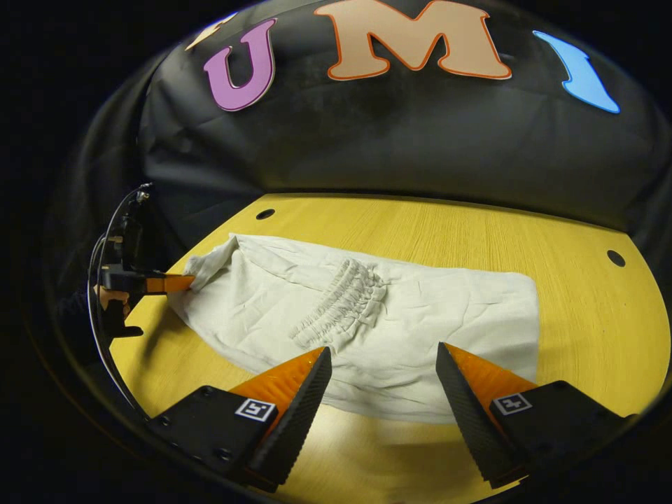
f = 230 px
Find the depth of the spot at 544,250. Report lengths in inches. 9.5 inches
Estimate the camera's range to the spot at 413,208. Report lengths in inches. 15.8 inches
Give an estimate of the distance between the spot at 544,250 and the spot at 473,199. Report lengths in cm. 17.9 centimetres
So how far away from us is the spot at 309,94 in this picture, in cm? 32.2 centimetres
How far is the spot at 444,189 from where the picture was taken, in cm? 37.2 centimetres
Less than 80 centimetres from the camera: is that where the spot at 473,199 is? Yes
